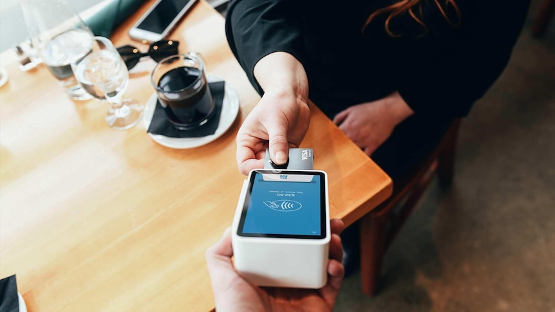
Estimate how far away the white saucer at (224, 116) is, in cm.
70.9
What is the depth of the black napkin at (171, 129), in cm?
70.9
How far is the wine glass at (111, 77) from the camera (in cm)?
74.7
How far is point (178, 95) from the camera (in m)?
0.70
